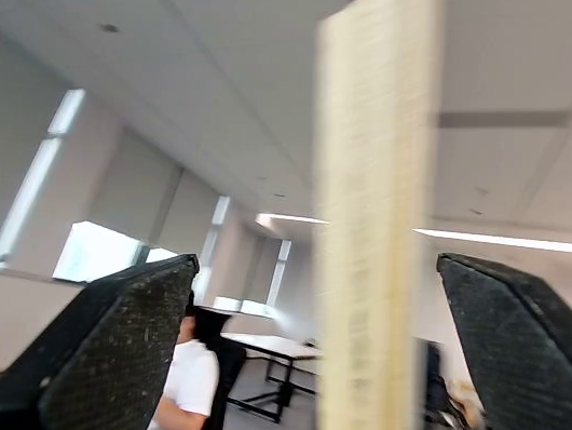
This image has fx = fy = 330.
I'm wondering how far the surface at <131, 325> is from the surface at <109, 326>. Report lengths in cm. Digits only.
0.6

Quick check: how far is the surface at <165, 299> from the surface at <30, 405> (cm)? Digits only.
3.7

distance from camera to the surface at <165, 299> (cm)? Digits only.
8.1

What's the camera's distance to the surface at <487, 335> (cm)? Digits only.
6.8

